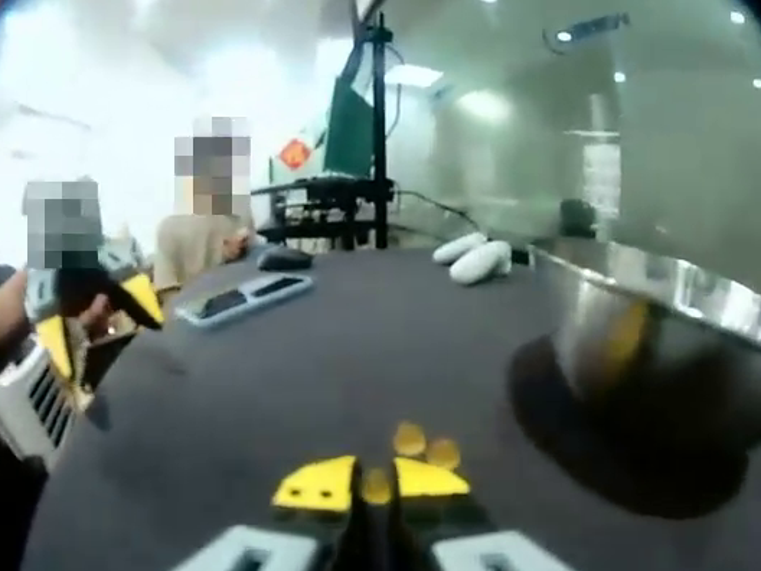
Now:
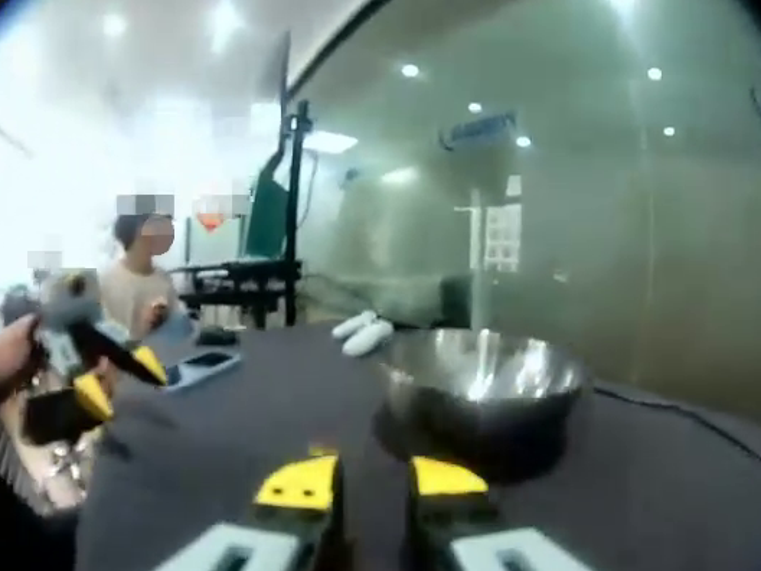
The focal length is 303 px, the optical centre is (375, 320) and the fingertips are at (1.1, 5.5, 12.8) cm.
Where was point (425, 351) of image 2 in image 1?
[607, 262]
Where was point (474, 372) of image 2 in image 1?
[673, 302]
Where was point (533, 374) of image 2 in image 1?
[741, 321]
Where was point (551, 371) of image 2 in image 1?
out of view
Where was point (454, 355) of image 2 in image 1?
[638, 277]
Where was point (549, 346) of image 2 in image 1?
[754, 292]
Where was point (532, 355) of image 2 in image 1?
[736, 296]
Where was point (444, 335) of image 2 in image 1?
[619, 248]
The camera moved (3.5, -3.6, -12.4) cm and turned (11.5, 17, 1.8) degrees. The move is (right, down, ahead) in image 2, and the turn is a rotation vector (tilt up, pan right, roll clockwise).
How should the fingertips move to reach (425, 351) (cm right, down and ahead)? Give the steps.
Same point in image 1: (607, 262)
Lens distortion: too large to triangulate
Depth ≈ 33.6 cm
Right of the camera ≈ 5.7 cm
Down from the camera ≈ 3.5 cm
From the fingertips = (right, down, depth) - fingertips = (5.7, 3.5, 33.6) - (1.1, 5.5, 12.8) = (4.6, -2.0, 20.8) cm
Between the fingers? no
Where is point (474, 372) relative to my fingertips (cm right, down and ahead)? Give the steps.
Same point in image 1: (673, 302)
Lens distortion: too large to triangulate
Depth ≈ 32.6 cm
Right of the camera ≈ 11.2 cm
Down from the camera ≈ 6.0 cm
From the fingertips = (right, down, depth) - fingertips = (11.2, 6.0, 32.6) - (1.1, 5.5, 12.8) = (10.1, 0.5, 19.8) cm
Between the fingers? no
